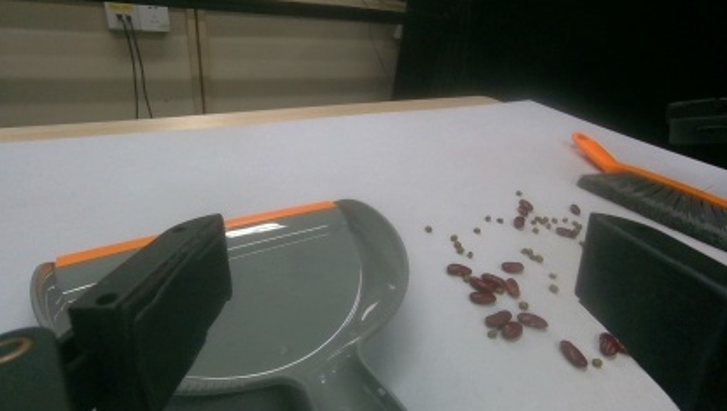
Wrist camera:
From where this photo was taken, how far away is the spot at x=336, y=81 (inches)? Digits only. 65.5
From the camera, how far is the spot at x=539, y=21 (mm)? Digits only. 1090
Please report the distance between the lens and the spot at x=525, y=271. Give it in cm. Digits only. 25.9
